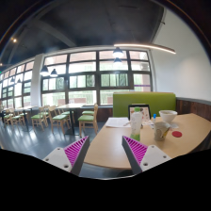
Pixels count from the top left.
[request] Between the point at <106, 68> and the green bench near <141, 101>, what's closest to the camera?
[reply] The green bench near <141, 101>
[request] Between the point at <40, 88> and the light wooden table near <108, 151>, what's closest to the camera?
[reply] The light wooden table near <108, 151>
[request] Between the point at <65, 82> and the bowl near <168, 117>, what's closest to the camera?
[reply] The bowl near <168, 117>
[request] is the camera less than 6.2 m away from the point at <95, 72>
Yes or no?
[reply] Yes
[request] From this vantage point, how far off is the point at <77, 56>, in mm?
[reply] Roughly 3523 mm
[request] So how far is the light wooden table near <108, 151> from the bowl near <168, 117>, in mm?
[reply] Roughly 587 mm
